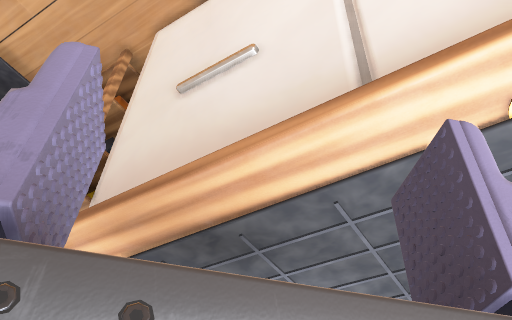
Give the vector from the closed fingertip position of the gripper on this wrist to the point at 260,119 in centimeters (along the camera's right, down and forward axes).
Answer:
(0.5, -5.9, 59.7)

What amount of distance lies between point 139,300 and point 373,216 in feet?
1.885

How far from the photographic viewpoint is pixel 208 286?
65 millimetres

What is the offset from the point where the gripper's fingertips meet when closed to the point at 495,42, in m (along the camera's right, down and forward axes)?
(0.233, -0.108, 0.301)

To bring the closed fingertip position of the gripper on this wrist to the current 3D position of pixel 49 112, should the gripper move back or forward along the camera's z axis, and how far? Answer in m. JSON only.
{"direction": "back", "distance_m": 0.038}

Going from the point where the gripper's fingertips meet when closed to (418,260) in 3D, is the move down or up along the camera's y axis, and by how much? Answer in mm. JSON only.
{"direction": "down", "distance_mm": 36}

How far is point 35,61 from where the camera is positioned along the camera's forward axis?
4.963 feet

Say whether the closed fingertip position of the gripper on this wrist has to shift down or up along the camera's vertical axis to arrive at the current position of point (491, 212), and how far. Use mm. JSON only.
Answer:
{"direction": "down", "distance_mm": 20}

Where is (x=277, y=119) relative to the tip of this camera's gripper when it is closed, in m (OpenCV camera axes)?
(0.031, -0.057, 0.570)

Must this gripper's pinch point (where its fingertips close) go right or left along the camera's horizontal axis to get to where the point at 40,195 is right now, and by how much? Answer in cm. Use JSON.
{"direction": "left", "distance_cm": 4.7}

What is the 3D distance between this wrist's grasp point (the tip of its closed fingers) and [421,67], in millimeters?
388

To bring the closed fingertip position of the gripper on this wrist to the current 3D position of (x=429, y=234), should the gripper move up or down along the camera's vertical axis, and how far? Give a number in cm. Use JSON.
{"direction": "down", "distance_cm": 2.8}

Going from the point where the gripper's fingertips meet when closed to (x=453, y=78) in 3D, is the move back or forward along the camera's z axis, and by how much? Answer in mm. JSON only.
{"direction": "forward", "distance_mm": 328}

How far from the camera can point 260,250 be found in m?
0.676

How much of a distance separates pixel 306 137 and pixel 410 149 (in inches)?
5.05

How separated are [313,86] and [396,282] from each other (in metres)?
0.351

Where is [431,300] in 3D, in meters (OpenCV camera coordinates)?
(0.045, 0.036, 0.113)

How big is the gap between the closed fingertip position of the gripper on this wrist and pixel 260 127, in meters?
0.584

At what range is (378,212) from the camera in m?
0.600

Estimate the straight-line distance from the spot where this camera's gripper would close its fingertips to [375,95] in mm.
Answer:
379
